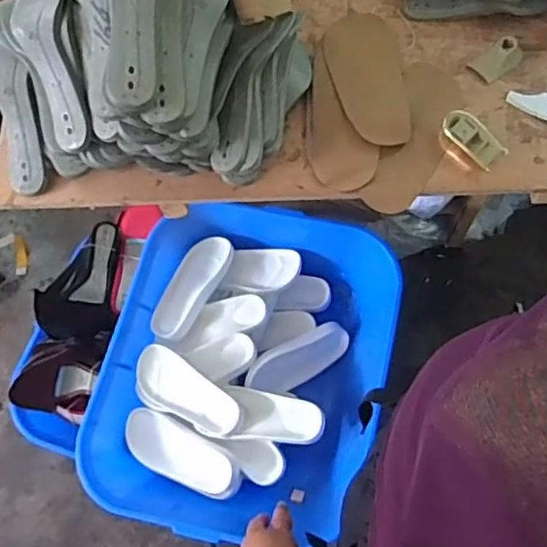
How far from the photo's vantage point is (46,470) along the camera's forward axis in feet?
4.71

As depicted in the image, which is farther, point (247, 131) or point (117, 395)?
point (117, 395)

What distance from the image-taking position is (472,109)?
0.87 metres

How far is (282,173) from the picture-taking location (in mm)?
841

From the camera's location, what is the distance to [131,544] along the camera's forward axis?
4.452 ft

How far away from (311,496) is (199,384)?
11.77 inches

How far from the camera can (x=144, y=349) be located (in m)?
1.21

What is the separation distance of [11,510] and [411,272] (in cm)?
107.2

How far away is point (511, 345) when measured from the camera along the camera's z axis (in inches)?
11.99

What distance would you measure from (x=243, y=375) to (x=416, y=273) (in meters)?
0.57

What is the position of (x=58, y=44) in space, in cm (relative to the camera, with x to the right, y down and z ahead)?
(-25.6, -27.3, 71.3)

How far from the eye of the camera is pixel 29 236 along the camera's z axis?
160.5cm

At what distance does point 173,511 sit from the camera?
1093mm

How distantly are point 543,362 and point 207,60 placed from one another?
22.74 inches

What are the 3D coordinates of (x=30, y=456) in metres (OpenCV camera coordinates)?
(-0.553, 0.415, 1.444)

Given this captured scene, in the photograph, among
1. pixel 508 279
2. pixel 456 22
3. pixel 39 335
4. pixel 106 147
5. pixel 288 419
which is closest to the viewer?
pixel 106 147

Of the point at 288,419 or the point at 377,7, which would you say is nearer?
the point at 377,7

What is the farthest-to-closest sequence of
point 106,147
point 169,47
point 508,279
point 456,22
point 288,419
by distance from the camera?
point 508,279 > point 288,419 > point 456,22 > point 106,147 > point 169,47

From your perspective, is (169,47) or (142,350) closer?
(169,47)

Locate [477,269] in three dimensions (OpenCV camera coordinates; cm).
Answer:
(51.7, -1.1, 151.1)

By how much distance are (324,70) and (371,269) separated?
1.637 ft

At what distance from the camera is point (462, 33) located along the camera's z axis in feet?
2.95

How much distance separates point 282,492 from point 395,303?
0.43 meters
